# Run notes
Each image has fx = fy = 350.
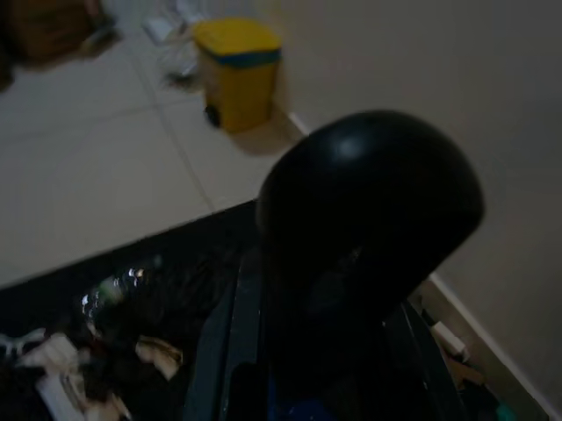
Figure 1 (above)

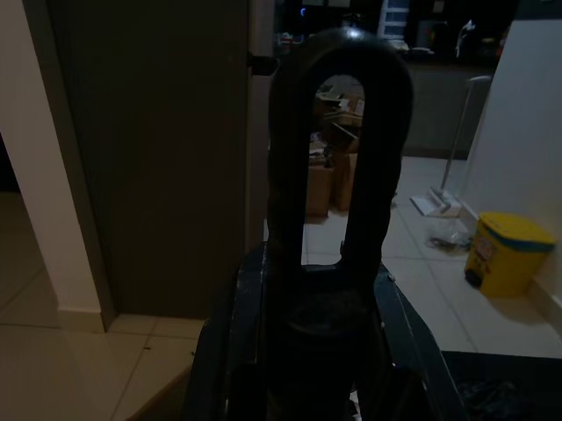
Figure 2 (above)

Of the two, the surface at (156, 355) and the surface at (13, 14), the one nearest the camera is the surface at (13, 14).
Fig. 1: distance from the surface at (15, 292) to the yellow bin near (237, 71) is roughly seventy-seven centimetres
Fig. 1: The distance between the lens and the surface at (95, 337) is seventy centimetres.
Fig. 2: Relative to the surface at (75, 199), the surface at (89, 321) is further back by nineteen centimetres.
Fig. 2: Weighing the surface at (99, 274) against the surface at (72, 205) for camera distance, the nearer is the surface at (72, 205).
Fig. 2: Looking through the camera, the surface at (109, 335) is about one hundred fourteen centimetres away.
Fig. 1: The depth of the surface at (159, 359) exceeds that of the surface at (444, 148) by sixty-two centimetres.
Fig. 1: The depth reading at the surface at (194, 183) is one hundred two centimetres.
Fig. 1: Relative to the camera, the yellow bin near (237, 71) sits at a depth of one hundred centimetres.
